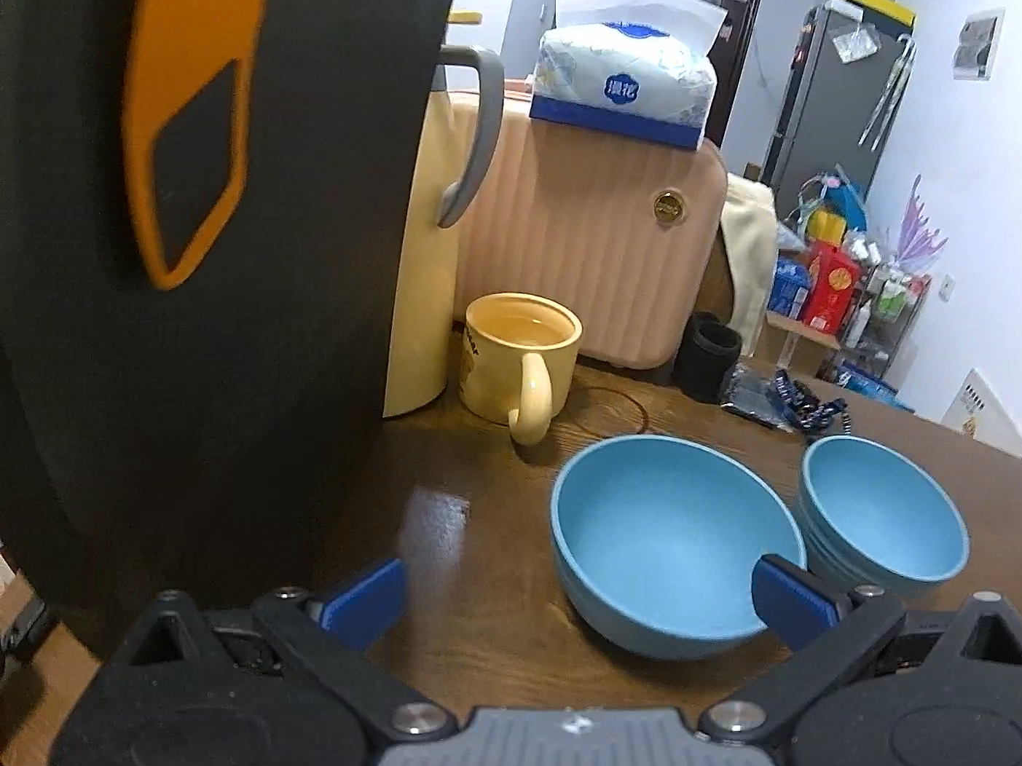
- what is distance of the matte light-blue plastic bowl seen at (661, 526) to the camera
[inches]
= 14.3
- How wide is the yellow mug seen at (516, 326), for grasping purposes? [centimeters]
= 9.2
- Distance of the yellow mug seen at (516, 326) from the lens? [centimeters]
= 47.8
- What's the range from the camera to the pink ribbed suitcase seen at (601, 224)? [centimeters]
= 46.1
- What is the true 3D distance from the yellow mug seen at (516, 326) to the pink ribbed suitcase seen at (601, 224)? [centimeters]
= 11.9
